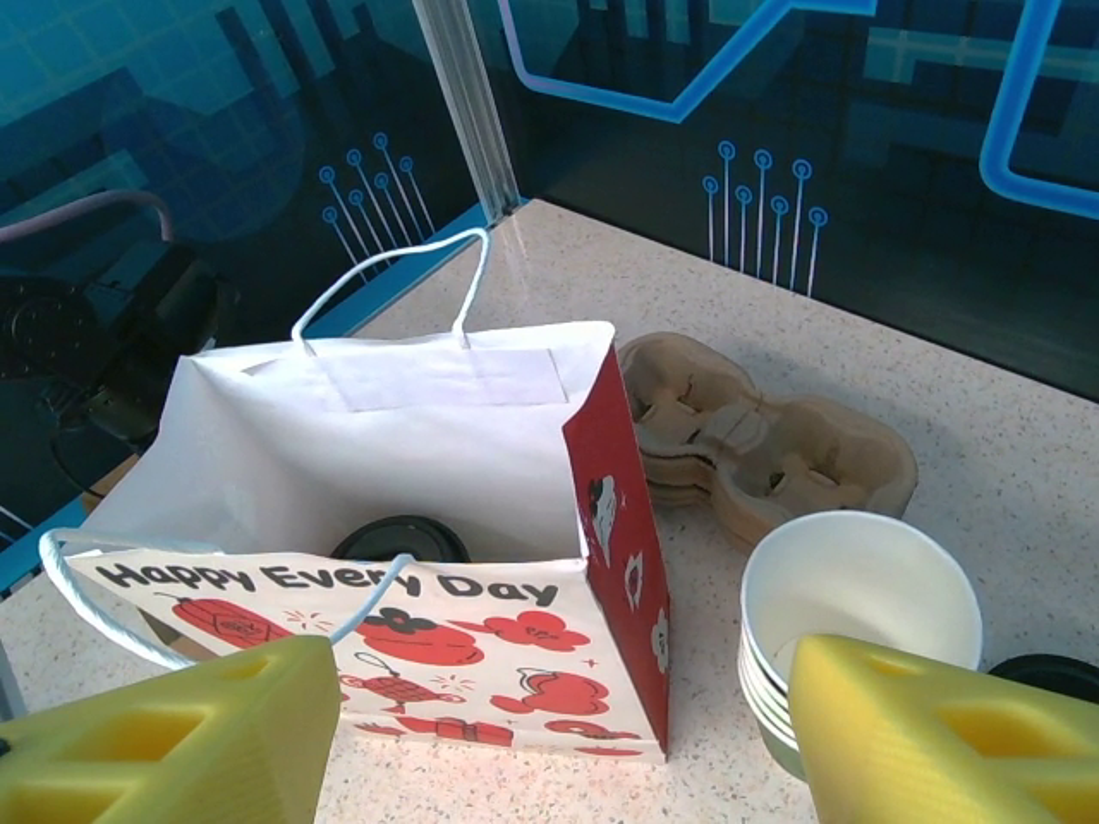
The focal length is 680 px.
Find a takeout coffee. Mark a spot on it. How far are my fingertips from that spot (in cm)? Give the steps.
Where the fingertips would meet: pixel (562, 668), depth ≈ 9.3 cm
Takeout coffee: pixel (399, 541), depth ≈ 39.1 cm
Forward = object depth - fingertip depth = 39.1 - 9.3 = 29.8 cm
Right of the fingertips ≈ -9.0 cm
Down from the fingertips ≈ 3.7 cm
Distance = sqrt(forward^2 + right^2 + down^2) = sqrt(29.8^2 + (-9.0)^2 + 3.7^2) = 31.3 cm
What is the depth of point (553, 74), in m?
0.685
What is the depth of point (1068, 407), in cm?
49.7
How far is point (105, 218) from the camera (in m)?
0.593
